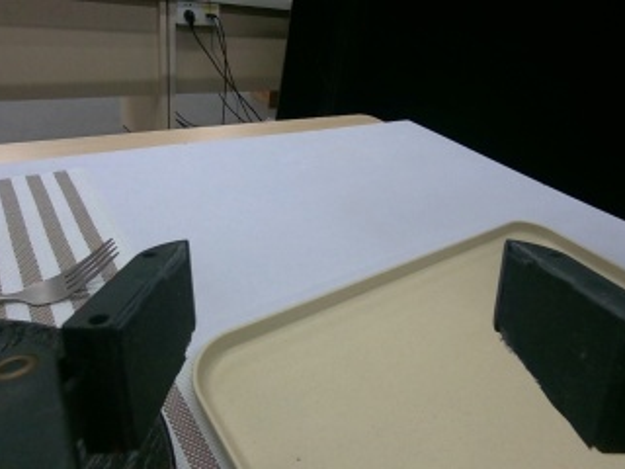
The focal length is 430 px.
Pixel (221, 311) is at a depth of 28 cm.
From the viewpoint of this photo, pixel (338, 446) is 22 cm away.
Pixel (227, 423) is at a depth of 22 cm.
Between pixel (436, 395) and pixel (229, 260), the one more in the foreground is pixel (436, 395).
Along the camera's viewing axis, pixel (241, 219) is 38 cm out.
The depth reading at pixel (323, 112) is 138 cm.
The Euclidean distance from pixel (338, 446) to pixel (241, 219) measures 22 cm.
